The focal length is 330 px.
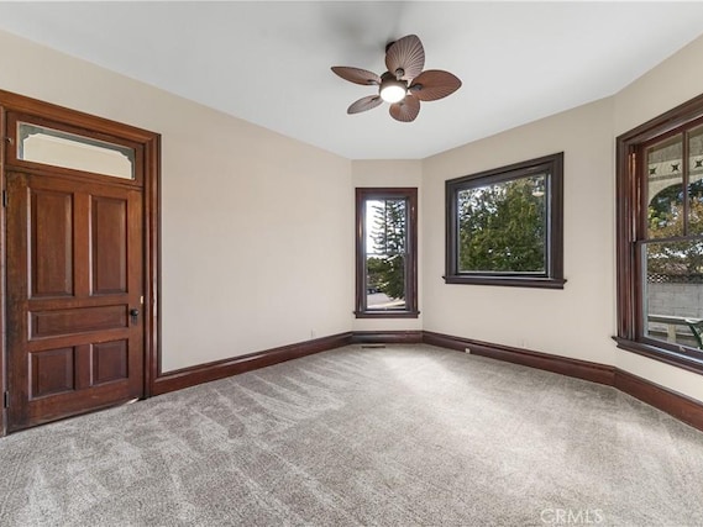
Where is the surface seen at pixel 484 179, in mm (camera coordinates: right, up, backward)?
(1734, 1083, -4196)

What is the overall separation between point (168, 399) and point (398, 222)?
3.61m

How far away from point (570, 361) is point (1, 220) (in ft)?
16.5

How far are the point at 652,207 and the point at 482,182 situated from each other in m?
1.81

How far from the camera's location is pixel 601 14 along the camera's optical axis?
2.06 meters

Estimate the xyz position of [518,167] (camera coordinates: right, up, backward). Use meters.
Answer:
(1.99, 1.14, -3.83)

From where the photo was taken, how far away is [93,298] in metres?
2.81

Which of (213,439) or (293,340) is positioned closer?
(213,439)

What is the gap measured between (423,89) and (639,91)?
203 cm

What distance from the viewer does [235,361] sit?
3.62 metres

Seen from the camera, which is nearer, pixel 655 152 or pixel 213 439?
pixel 213 439

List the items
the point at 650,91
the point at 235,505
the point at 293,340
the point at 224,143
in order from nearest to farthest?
1. the point at 235,505
2. the point at 650,91
3. the point at 224,143
4. the point at 293,340

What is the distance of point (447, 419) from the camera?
252cm

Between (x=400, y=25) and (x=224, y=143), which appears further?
(x=224, y=143)

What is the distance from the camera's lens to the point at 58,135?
2699mm

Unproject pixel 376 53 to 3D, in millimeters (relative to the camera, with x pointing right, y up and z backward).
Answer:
(196, 1616, -2538)

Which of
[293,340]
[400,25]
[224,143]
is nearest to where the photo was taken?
[400,25]

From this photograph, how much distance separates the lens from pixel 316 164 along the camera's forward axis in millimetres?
4554

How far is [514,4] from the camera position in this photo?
201 centimetres

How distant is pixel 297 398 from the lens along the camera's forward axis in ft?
9.81

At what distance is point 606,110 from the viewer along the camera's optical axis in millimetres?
3150

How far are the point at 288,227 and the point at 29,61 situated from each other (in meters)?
2.52

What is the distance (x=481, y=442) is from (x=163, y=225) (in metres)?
3.20
